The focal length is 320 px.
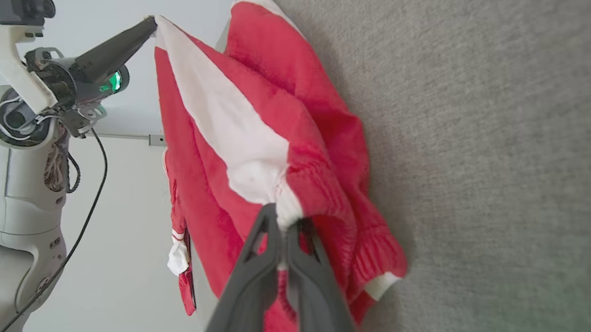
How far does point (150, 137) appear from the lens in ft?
3.544

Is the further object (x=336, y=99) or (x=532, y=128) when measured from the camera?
(x=336, y=99)

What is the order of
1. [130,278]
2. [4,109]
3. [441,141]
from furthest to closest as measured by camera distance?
[130,278] → [4,109] → [441,141]

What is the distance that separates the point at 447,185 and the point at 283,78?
0.098 meters

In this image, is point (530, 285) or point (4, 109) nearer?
point (530, 285)

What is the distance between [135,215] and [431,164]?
105.7cm

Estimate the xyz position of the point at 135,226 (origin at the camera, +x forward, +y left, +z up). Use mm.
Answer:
(981, 499, -191)

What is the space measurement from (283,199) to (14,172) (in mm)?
360

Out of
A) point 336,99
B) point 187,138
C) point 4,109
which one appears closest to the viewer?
point 336,99

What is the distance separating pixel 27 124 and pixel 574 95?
406 mm

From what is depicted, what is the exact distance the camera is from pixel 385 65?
0.122 m

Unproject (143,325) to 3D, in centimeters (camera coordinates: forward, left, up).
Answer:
(89.7, 43.6, -45.9)

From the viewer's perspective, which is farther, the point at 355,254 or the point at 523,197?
the point at 355,254

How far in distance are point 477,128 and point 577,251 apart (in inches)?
1.47

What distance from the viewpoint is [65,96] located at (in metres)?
0.280

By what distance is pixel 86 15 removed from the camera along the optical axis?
681mm

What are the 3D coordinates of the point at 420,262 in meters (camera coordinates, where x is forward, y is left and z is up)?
(0.106, -0.041, -0.032)

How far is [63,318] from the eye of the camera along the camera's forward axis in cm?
82.6

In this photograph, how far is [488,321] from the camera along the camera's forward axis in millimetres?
87

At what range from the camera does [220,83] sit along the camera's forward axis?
0.161 meters

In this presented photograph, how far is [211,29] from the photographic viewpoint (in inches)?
30.57

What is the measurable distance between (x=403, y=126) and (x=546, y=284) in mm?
61

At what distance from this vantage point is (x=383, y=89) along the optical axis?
123 millimetres
